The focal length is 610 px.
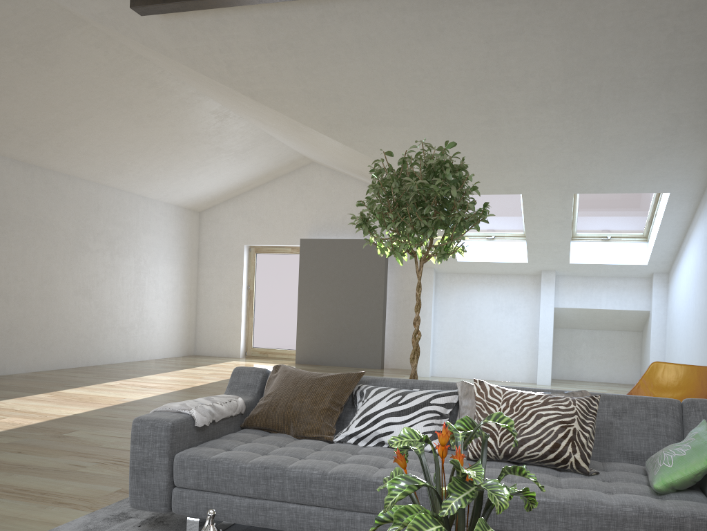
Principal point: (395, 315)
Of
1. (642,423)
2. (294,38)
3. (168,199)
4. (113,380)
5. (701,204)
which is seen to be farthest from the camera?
(168,199)

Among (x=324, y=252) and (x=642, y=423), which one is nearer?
(x=642, y=423)

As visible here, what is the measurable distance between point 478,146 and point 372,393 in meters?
4.35

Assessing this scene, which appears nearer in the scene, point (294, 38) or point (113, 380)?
point (294, 38)

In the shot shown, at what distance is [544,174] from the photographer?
6.93 meters

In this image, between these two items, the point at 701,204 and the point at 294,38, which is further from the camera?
the point at 701,204

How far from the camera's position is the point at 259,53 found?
574 centimetres

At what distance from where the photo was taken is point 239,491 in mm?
2484

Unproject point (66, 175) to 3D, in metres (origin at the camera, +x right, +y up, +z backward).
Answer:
(-4.68, 2.00, -8.70)

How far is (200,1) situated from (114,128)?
3.61m

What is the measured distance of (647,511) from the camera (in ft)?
6.82

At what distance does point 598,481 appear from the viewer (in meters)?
2.38

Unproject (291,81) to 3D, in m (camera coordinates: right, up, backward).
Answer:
(-1.04, 2.31, -6.05)

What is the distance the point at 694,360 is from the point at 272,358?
7470 mm

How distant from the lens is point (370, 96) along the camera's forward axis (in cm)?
610

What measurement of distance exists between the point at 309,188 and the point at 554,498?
9.84 meters

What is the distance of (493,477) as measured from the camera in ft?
7.85

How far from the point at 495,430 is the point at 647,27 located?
394cm

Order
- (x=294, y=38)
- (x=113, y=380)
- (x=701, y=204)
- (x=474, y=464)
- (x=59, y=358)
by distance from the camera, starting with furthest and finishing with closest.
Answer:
(x=59, y=358), (x=113, y=380), (x=701, y=204), (x=294, y=38), (x=474, y=464)

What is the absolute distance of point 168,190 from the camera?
34.1 ft

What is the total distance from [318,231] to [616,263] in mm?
5264

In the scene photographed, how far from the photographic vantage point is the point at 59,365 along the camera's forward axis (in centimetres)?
871

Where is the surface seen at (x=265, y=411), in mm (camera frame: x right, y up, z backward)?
(-651, -475, -3058)
